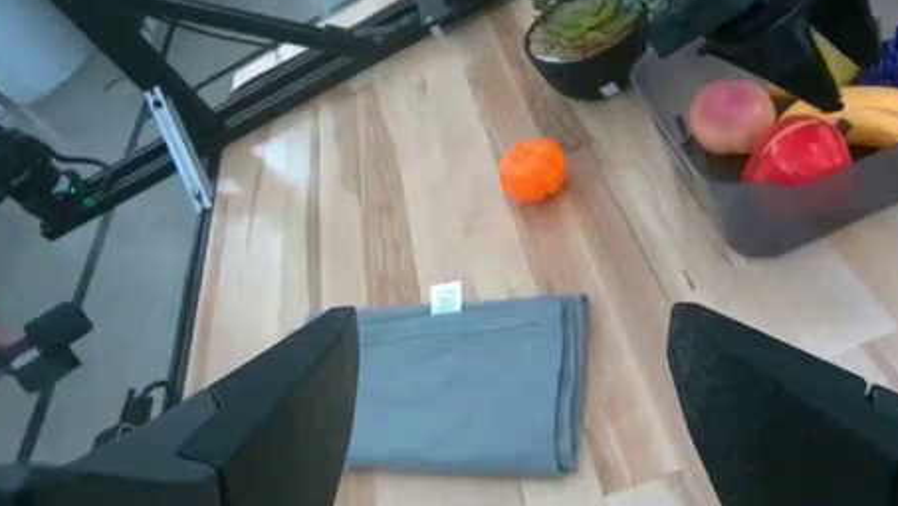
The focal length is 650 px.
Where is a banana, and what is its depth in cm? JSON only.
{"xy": [883, 110], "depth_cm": 37.3}
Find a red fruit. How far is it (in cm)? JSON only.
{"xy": [793, 151], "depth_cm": 36.5}
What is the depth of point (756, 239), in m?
0.376
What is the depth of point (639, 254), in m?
0.432
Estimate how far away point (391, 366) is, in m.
0.454
